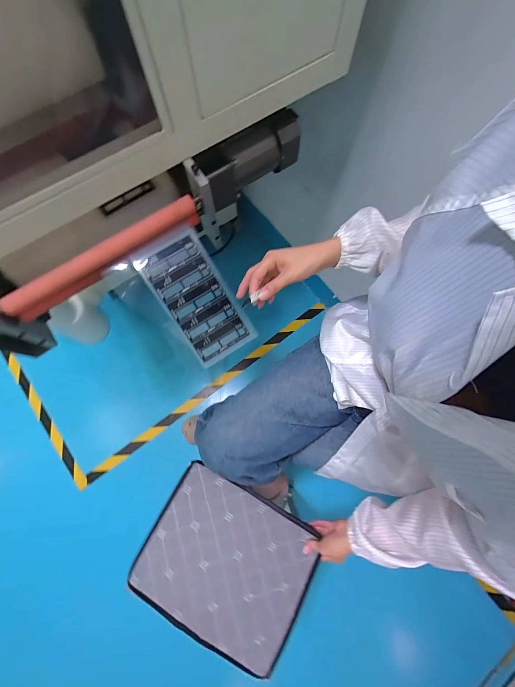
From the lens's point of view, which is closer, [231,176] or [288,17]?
[288,17]

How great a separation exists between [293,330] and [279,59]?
33.27 inches

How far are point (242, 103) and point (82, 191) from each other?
234mm

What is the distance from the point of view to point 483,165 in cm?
22.2

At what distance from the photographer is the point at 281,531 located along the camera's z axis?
1.919 ft

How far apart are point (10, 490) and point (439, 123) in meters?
2.578

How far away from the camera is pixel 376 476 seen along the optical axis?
0.497 meters

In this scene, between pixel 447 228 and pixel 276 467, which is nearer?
pixel 447 228

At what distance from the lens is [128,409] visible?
40.88 inches

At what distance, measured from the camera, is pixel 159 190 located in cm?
43.7

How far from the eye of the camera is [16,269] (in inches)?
16.43

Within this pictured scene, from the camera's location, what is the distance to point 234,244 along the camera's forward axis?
3.913ft

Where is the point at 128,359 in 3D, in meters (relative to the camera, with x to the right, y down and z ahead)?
(-0.478, 0.058, 1.040)

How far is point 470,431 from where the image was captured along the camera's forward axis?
218 millimetres

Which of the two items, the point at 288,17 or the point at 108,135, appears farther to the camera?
the point at 108,135

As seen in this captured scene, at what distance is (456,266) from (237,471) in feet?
1.355

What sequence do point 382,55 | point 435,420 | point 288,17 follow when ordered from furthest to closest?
1. point 382,55
2. point 288,17
3. point 435,420

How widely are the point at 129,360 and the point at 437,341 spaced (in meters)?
1.014

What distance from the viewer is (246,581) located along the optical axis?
557 millimetres

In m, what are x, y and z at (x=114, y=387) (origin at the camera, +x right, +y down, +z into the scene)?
(-0.526, 0.162, 1.033)

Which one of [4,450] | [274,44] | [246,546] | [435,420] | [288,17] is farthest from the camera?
[4,450]

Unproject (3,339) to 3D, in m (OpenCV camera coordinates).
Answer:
(-0.356, -0.005, 0.394)

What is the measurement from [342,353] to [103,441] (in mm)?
949
